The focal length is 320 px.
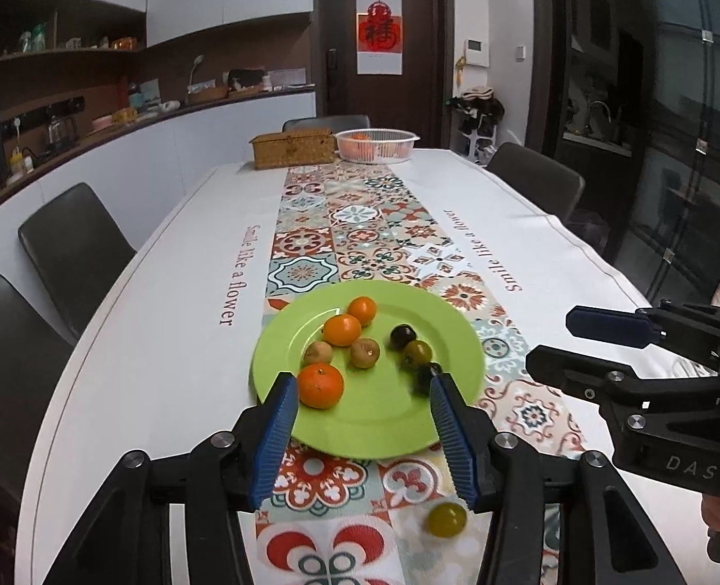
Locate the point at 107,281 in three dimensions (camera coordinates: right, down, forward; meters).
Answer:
(-0.798, -0.039, 0.771)

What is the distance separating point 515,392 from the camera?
0.270 metres

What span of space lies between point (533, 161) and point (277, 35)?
1813mm

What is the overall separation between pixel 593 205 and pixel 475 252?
224.1 centimetres

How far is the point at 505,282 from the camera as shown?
414 mm

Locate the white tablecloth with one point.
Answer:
(172, 310)

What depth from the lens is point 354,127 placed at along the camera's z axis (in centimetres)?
113.9

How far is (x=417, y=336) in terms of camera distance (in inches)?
12.04

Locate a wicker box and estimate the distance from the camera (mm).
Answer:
(293, 147), 883 mm

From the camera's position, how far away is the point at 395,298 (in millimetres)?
362

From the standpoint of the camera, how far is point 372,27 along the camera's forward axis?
5.504 feet

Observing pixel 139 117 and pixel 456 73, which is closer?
pixel 139 117

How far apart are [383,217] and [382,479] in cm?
46.4

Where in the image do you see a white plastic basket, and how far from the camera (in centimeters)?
(377, 145), 85.1 centimeters

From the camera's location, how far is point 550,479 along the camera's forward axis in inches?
2.46

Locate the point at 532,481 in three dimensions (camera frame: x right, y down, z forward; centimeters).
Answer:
(4.2, 4.6, 5.9)

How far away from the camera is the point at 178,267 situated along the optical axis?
1.529 ft

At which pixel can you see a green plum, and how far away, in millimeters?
(447, 519), 166 millimeters

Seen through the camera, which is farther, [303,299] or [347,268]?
[347,268]

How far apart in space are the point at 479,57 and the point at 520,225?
6.609ft

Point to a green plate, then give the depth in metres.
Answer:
(368, 419), 0.250 metres

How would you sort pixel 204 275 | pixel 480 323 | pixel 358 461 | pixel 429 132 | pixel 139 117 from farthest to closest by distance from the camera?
pixel 429 132 → pixel 139 117 → pixel 204 275 → pixel 480 323 → pixel 358 461
